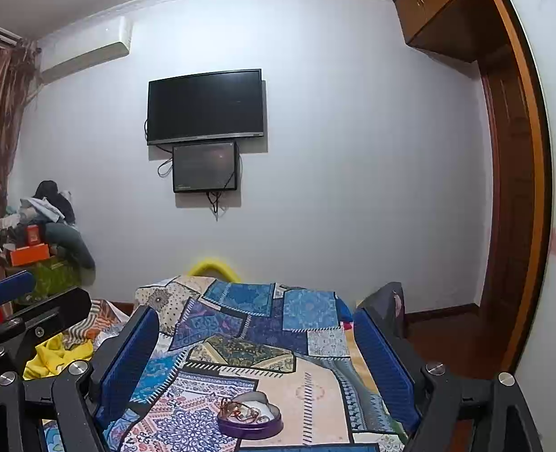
Seen from the camera, point (244,132) lies at a depth of 1.56 m.
Of the two, point (190,256) and point (385,445), the one nearest the camera is point (385,445).
The distance between the lens and point (290,187) is 1.68 m.
The Euclidean distance from point (86,233) to point (244,132) measures 1.32 m.
